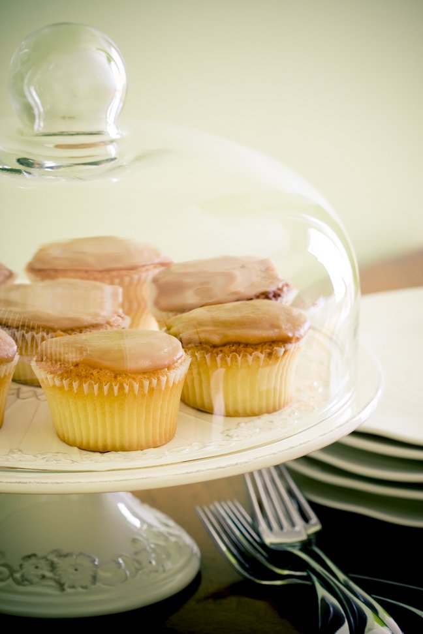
distance camera to the glazed cupcake top near (114, 351) ... 495 millimeters
viewer distance to the cupcake near (113, 387) ... 501 millimeters
how much farther point (273, 518) is than the white paper liner near (115, 410) ... 91 millimeters
measured depth of point (46, 131) ... 534 millimeters
